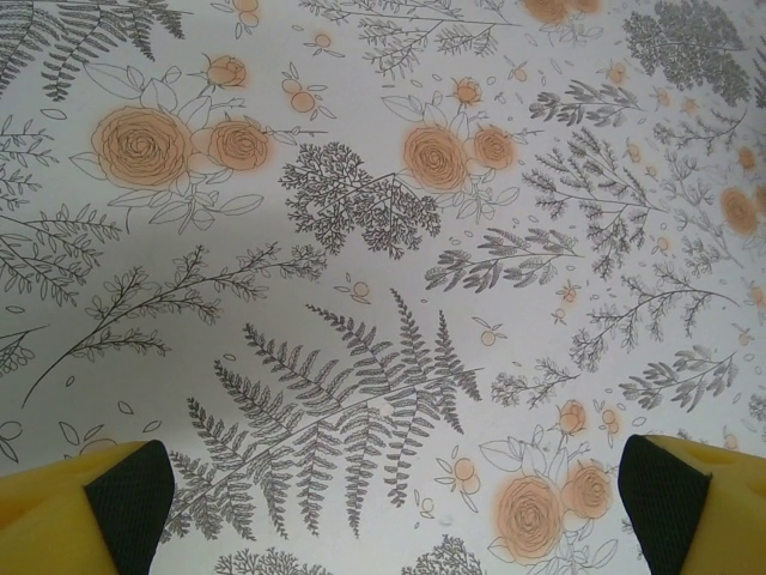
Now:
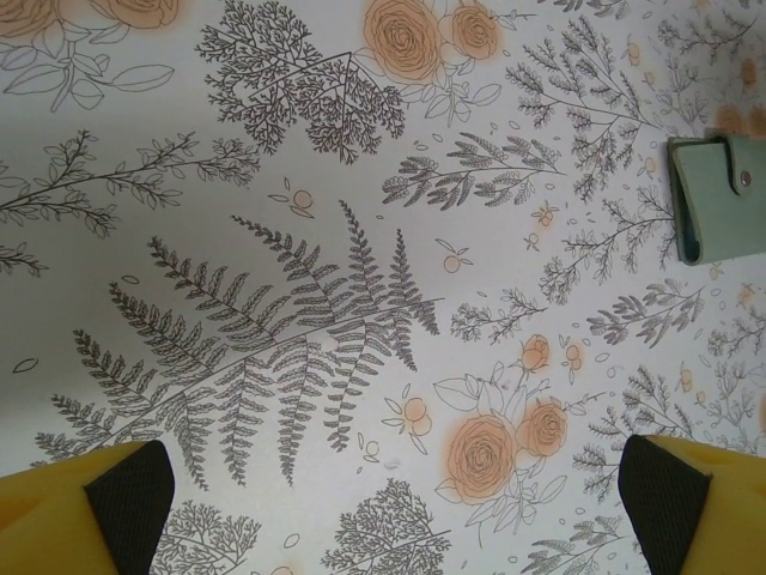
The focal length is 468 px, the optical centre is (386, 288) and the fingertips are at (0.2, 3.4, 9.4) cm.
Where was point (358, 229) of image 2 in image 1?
[406, 311]
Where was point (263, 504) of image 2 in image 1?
[334, 555]
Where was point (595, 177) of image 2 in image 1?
[611, 257]
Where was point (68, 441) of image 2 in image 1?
[180, 490]
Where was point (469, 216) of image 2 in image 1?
[500, 296]
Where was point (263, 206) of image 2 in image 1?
[330, 296]
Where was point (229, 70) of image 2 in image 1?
[302, 194]
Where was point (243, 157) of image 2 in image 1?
[314, 258]
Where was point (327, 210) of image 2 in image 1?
[381, 297]
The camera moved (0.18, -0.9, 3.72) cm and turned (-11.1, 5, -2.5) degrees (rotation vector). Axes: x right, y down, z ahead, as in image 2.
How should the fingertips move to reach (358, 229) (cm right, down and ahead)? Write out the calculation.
Same point in image 1: (406, 311)
Lens distortion: small
Corrected for the turn = (406, 311) rotated by (11.1, -5, 2.5) degrees = (366, 220)
Shift in y = 220 - 229 = -9 px, too small to triangulate
Depth ≈ 19.4 cm
Right of the camera = (x - centre x) · depth / focal length = (358 - 386) · 19.4 / 468 = -1.2 cm
Down from the camera = (y - centre y) · depth / focal length = (229 - 288) · 19.4 / 468 = -2.4 cm
From the fingertips = (right, down, depth) - fingertips = (-1.2, -2.4, 19.4) - (0.2, 3.4, 9.4) = (-1.4, -5.8, 10.0) cm
Would the fingertips close on that exact spot? no
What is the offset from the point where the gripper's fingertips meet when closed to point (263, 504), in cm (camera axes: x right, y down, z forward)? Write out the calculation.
Same point in image 1: (334, 555)
Lens distortion: small
Corrected for the turn = (334, 555) rotated by (11.1, -5, 2.5) degrees = (289, 445)
Shift in y = 445 - 504 = -59 px
Pixels from centre = 445 - 288 = 157 px
Depth = (focal length · move down - pixels from centre · move ahead) / shift = (468 · (-0.9) - 157 · 3.72) / (-59) = (-421.2 - 584.04) / (-59) = -1005.24 / (-59) = 17.0 cm
Right of the camera = (x - centre x) · depth / focal length = (263 - 386) · 17.0 / 468 = -4.5 cm
Down from the camera = (y - centre y) · depth / focal length = (504 - 288) · 17.0 / 468 = 7.8 cm
From the fingertips = (right, down, depth) - fingertips = (-4.5, 7.8, 17.0) - (0.2, 3.4, 9.4) = (-4.7, 4.4, 7.6) cm
Would the fingertips close on that exact spot? no
